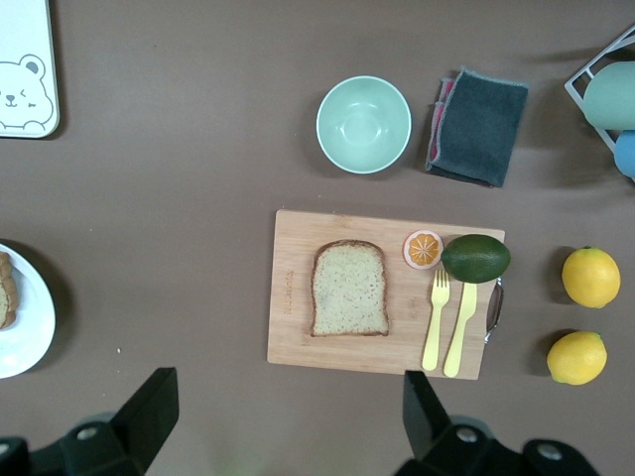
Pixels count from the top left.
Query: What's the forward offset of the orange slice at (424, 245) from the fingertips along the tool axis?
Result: About 388 millimetres along the axis.
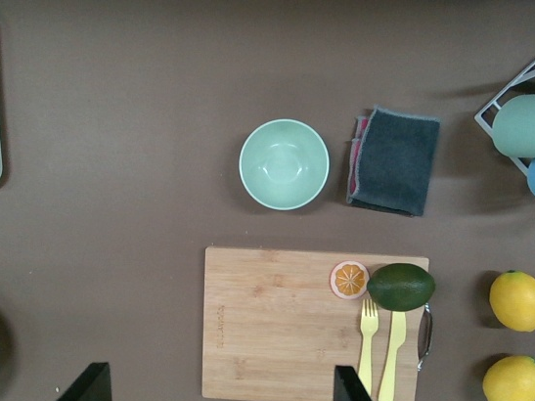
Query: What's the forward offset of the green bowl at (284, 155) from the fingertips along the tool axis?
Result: About 399 millimetres along the axis.
